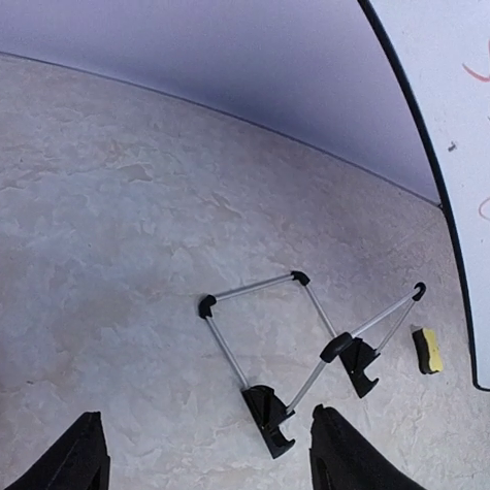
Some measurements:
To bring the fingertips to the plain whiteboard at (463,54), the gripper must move 128 mm to the right, 116 mm up and 96 mm forward.
